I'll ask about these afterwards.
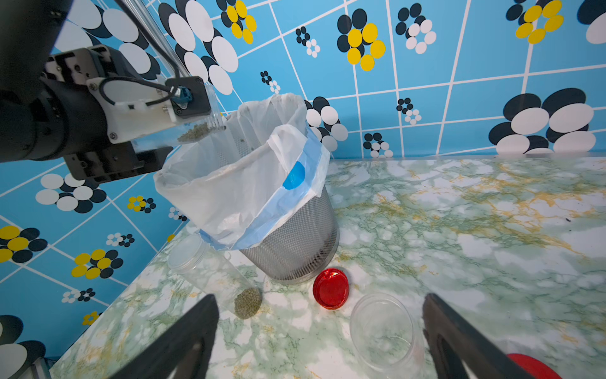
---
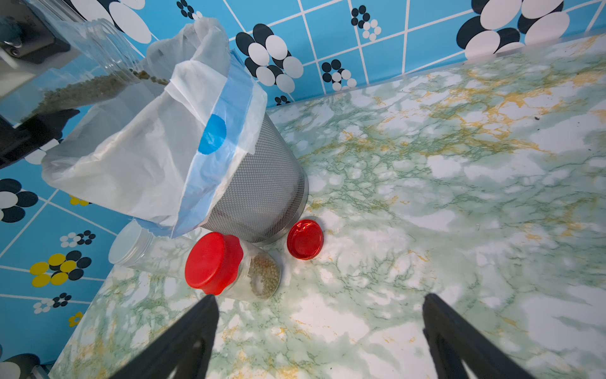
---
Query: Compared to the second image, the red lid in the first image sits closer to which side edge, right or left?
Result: Right.
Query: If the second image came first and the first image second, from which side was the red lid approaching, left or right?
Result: Left.
